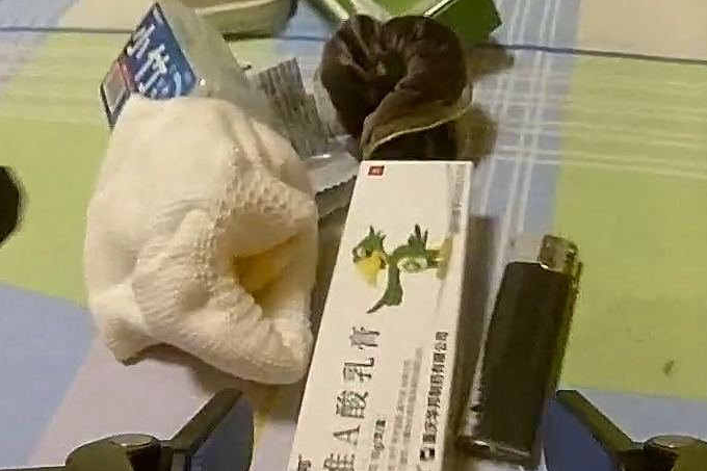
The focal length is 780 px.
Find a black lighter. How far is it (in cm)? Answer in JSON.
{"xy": [522, 356], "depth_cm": 22.0}
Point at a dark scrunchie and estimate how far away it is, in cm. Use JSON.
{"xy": [395, 70], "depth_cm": 28.0}
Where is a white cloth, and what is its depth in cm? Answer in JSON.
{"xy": [204, 210], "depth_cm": 20.5}
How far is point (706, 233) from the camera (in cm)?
25.8
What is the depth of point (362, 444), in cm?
18.8
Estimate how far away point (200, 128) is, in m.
0.223
